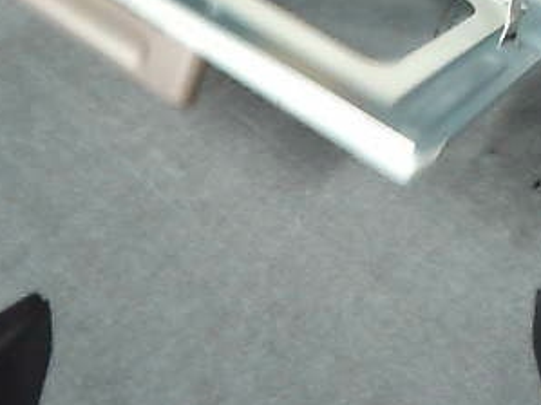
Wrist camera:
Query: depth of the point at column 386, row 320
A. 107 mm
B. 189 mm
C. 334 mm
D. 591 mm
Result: C.
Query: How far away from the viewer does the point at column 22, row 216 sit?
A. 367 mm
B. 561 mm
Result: A.
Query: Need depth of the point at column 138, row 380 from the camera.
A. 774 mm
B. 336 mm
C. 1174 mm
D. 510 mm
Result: B.
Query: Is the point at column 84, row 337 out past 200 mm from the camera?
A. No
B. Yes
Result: B.
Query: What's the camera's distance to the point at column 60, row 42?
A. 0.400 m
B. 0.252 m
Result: A.
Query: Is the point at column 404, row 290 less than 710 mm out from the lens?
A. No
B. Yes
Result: B.
